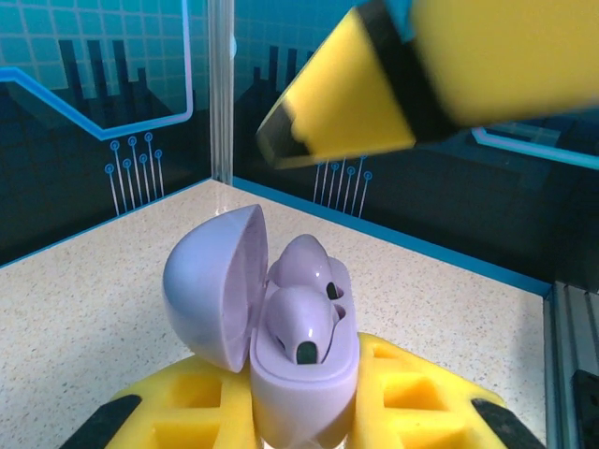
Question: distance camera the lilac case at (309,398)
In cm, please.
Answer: about 5.8 cm

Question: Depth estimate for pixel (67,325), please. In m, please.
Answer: about 0.445 m

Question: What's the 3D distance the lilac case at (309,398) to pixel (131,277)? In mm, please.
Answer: about 538 mm

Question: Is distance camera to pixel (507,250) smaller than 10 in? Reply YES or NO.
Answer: NO

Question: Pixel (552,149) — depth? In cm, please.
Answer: about 55.2 cm

